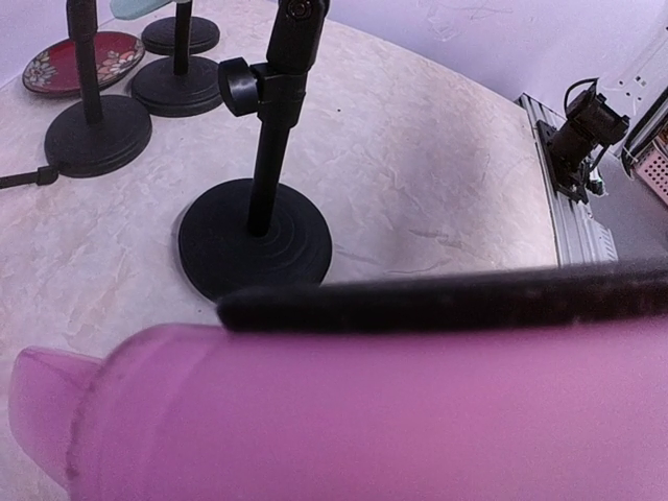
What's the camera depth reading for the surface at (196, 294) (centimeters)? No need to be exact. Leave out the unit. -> 24
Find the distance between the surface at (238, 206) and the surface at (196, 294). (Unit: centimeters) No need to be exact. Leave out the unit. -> 7
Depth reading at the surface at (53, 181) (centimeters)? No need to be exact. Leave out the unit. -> 25
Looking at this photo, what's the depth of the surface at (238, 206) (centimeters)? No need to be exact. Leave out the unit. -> 27
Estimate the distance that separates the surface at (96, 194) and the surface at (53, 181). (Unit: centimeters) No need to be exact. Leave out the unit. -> 5
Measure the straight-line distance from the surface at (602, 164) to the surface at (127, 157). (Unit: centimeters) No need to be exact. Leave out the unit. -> 78
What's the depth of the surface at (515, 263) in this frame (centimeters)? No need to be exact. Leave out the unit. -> 34
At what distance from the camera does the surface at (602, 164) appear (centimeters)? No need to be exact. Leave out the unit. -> 59
